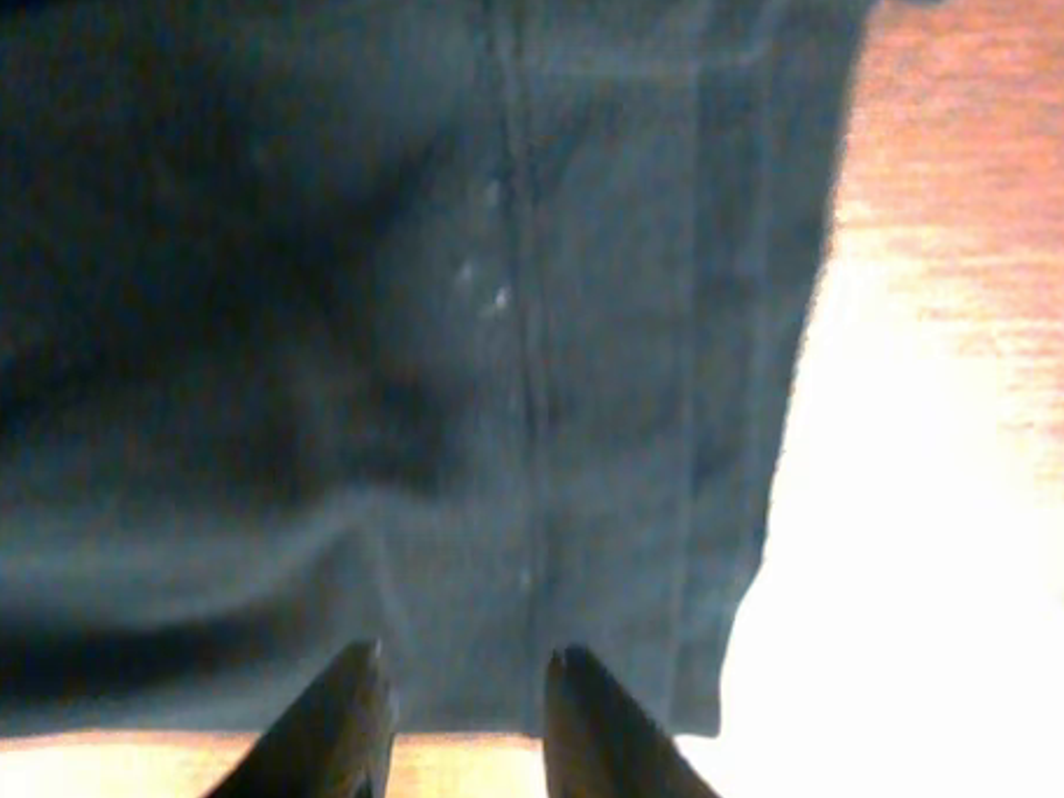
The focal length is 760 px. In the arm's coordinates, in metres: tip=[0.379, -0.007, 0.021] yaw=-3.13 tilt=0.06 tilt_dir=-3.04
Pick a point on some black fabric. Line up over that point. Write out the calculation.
Black fabric: pixel (82, 262)
Spot straight below the gripper: (454, 532)
Error right in the image ≈ -0.052 m
Error up in the image ≈ 0.046 m
Image right, in the arm's axes = (cos(yaw), sin(yaw)) = (cos(-3.13), sin(-3.13)) = (-1.000, -0.012)
Image up, in the arm's axes = (-sin(yaw), cos(yaw)) = (0.012, -1.000)
Move = error right · image right + error up · image up = -0.052 · (-1.000, -0.012) + 0.046 · (0.012, -1.000) = (0.053, -0.045) m
Target = tip + move = (0.379, -0.007) + (0.053, -0.045) = (0.432, -0.052) m
Distance to move = √(0.053² + (-0.045)²) = 0.070 m
Lined up before the move (within 0.02 m)? 0.070 ≥ 0.02, so no
